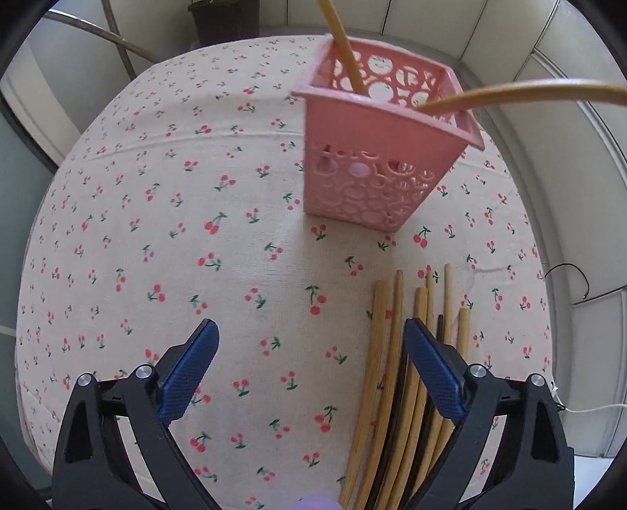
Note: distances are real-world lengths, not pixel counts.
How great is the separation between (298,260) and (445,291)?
4.20 inches

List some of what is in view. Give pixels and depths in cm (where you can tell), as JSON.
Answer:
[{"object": "cherry-print tablecloth", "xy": [164, 219], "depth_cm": 16.0}, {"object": "pink perforated holder", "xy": [376, 156], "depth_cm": 10.0}, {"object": "dark bin", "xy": [225, 17]}]

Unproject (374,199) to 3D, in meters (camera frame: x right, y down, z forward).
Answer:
(0.035, -0.032, 0.133)

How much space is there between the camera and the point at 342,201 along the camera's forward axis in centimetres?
14.3

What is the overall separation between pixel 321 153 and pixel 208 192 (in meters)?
0.106

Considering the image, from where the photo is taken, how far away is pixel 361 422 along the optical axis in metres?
0.123

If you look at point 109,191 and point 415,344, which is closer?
point 415,344

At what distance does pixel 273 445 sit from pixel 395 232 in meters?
0.166

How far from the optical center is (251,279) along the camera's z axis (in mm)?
151

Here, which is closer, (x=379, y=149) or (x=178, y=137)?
(x=379, y=149)

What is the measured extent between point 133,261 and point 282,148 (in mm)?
151

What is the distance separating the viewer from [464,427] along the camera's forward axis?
42 millimetres

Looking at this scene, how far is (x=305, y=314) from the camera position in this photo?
0.478ft

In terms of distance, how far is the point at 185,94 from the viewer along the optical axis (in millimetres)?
206

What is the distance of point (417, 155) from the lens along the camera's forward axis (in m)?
0.090

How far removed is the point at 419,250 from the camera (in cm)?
16.4

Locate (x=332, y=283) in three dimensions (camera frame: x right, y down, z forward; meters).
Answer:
(0.012, 0.017, 0.153)

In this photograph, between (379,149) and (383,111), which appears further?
(379,149)
